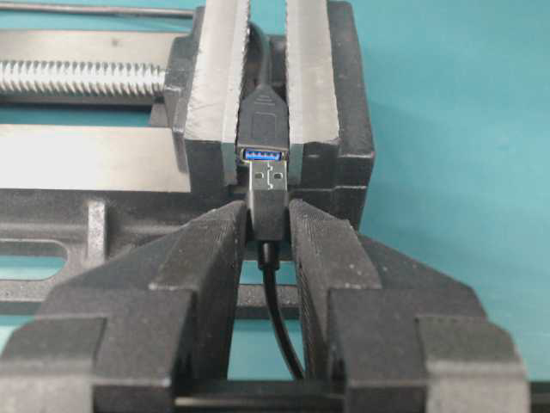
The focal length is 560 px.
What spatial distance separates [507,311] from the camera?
0.21 m

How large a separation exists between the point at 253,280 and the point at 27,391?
0.485ft

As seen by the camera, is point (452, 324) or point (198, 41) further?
point (198, 41)

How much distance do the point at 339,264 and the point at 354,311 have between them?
18mm

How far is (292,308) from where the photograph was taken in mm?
201

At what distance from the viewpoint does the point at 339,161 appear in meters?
0.20

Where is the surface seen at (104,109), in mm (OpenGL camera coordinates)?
(-83, 52, -279)

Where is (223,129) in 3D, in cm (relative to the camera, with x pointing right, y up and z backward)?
(-1.6, 2.9, -19.0)

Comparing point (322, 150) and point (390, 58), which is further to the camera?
point (390, 58)

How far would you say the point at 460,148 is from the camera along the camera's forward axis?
271 mm

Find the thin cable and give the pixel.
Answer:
(281, 319)

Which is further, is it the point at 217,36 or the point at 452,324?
the point at 217,36

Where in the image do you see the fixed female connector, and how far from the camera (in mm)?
[262,120], 196 mm

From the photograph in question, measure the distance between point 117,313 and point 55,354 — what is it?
1.2 centimetres

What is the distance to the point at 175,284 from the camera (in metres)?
0.09

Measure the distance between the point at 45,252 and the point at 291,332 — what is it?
0.335ft

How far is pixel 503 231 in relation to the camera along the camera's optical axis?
0.23 metres

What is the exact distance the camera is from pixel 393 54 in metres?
0.33

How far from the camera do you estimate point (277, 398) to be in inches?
2.96
